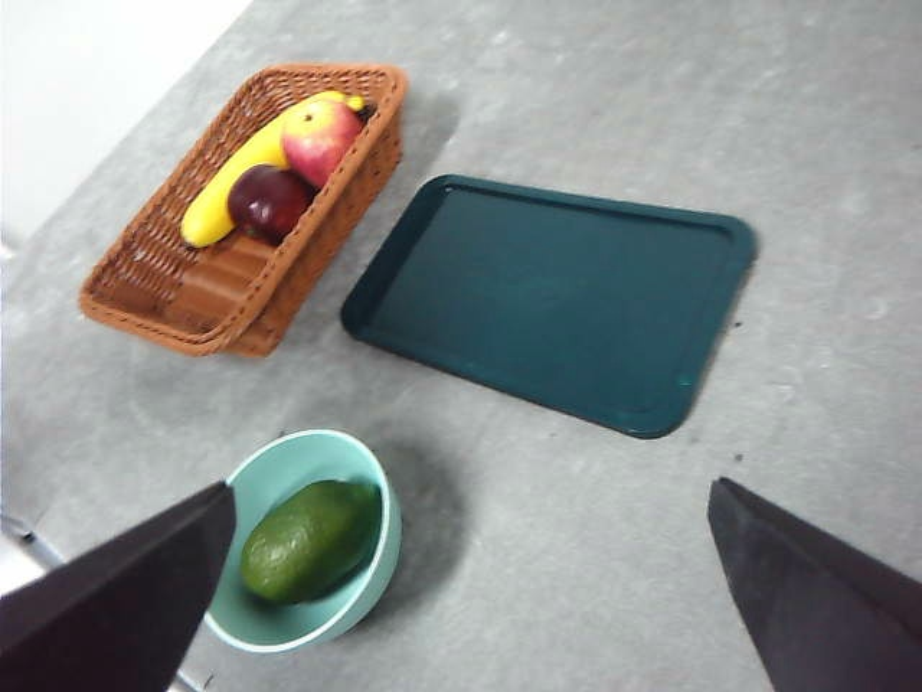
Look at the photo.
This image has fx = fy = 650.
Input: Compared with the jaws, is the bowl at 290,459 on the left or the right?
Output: Left, as far as I can tell.
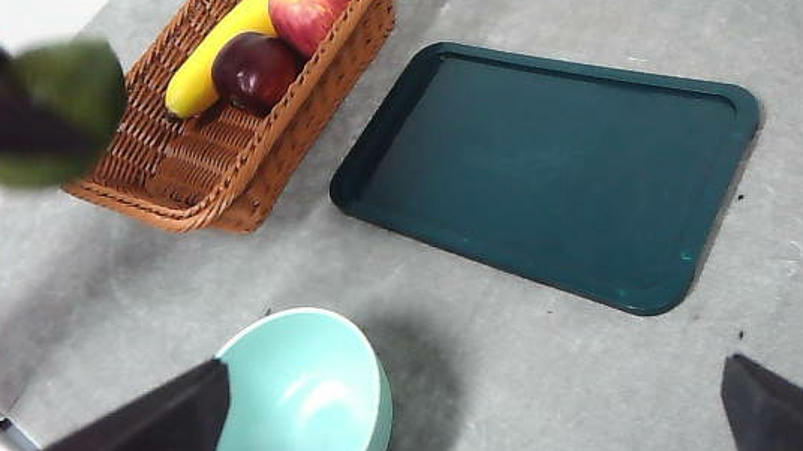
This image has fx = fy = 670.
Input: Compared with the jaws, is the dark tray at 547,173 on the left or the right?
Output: Right, as far as I can tell.
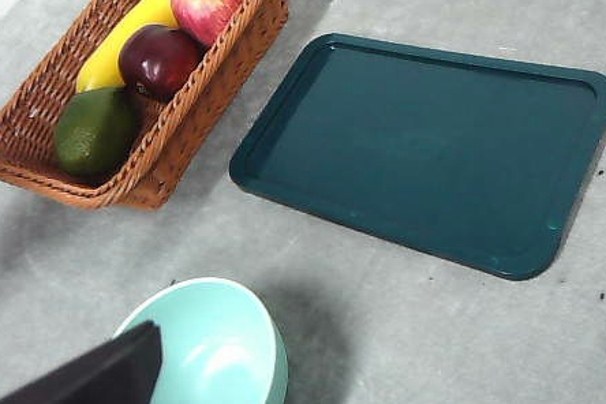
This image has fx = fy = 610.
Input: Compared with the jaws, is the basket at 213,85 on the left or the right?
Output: Left, as far as I can tell.
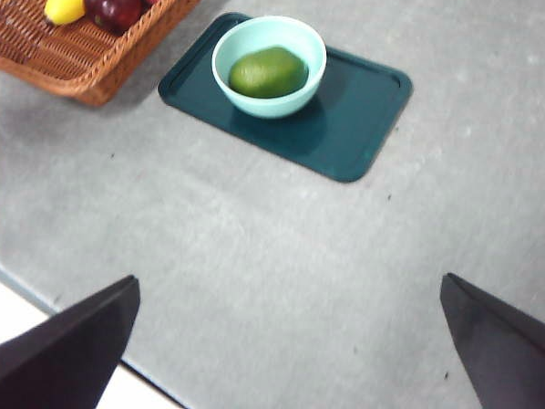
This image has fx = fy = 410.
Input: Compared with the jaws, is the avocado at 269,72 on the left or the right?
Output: Left, as far as I can tell.
